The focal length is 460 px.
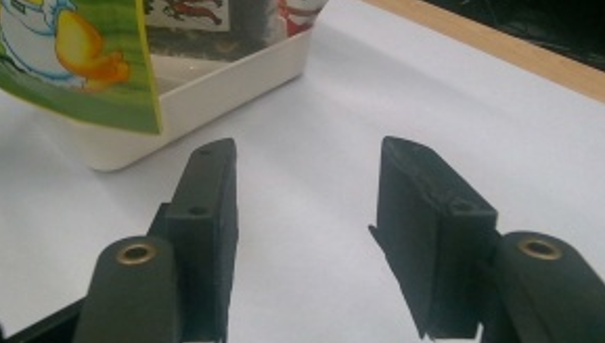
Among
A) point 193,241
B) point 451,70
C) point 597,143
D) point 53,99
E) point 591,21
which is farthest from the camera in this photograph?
point 591,21

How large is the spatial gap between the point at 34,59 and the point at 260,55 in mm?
182

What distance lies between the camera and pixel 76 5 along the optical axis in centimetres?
17.0

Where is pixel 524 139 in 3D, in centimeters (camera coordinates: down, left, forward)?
(-2.6, -17.1, 36.4)

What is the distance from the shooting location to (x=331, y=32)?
0.48 m

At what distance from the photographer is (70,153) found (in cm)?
32.8

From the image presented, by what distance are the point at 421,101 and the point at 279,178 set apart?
15.4 centimetres

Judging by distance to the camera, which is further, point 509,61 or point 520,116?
point 509,61

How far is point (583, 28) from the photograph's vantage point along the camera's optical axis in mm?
1627

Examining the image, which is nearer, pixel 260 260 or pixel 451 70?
pixel 260 260

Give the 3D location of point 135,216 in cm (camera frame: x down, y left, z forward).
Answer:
(2.9, 10.9, 29.2)

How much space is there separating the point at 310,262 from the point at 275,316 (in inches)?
1.59

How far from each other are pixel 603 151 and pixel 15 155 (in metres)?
0.44

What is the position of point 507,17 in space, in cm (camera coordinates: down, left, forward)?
(-62.9, -83.3, 187.3)

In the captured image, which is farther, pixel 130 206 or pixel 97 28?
pixel 130 206

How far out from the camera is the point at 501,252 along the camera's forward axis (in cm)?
7.1

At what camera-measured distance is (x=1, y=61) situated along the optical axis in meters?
0.20

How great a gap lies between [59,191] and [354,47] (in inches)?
11.91

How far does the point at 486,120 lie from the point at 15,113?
1.274 feet

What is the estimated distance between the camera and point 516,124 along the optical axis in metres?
0.38

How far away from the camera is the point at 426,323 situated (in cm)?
8.2

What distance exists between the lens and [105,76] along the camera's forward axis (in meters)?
0.19

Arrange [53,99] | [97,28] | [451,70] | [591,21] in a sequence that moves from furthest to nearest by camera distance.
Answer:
[591,21], [451,70], [53,99], [97,28]
